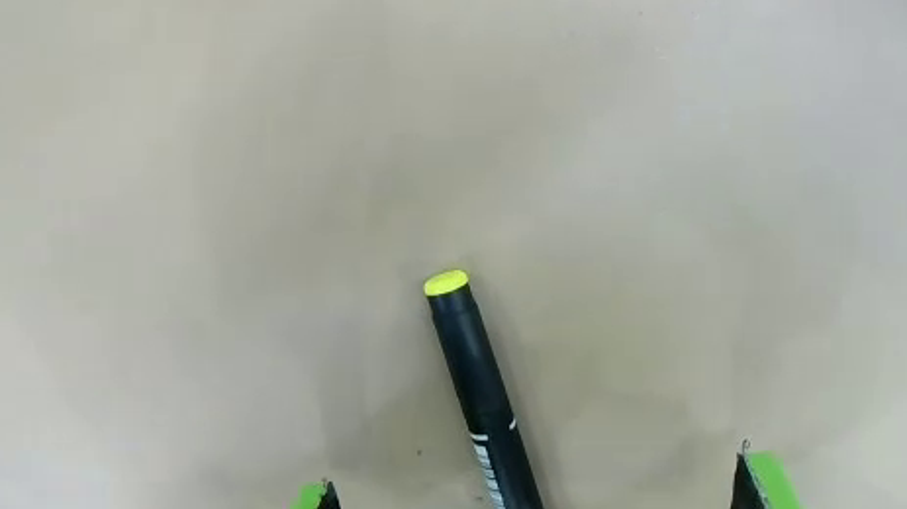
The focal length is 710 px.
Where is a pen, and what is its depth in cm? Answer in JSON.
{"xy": [486, 419], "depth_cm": 14.7}
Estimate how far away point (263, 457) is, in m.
0.164
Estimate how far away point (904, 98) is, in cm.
13.3
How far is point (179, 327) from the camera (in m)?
0.157
